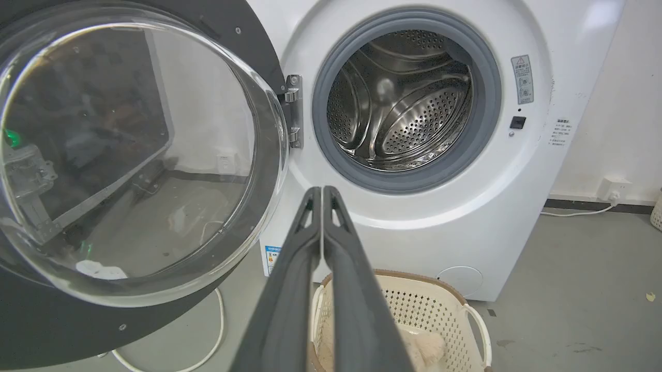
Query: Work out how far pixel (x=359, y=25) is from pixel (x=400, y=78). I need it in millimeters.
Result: 401
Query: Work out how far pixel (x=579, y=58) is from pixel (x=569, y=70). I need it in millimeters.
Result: 20
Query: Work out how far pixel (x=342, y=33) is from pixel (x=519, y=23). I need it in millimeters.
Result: 277
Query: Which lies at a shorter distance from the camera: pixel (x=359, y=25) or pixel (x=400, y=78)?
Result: pixel (x=359, y=25)
